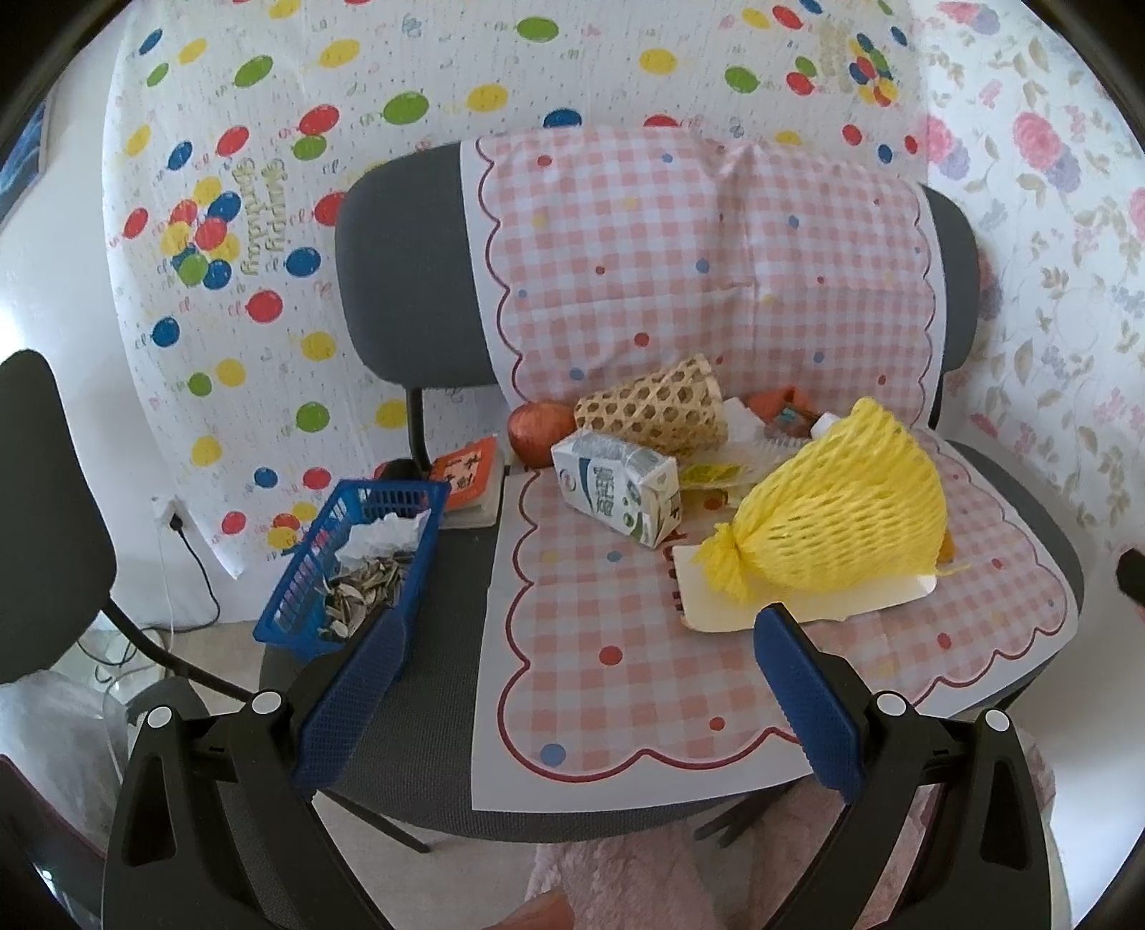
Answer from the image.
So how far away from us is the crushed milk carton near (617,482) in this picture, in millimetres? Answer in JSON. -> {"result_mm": 337}
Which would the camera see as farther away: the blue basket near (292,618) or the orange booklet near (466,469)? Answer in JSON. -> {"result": "orange booklet"}
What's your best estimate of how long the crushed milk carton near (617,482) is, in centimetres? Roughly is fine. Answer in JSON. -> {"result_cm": 12}
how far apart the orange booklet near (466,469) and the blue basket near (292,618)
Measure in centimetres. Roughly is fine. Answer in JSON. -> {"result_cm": 23}
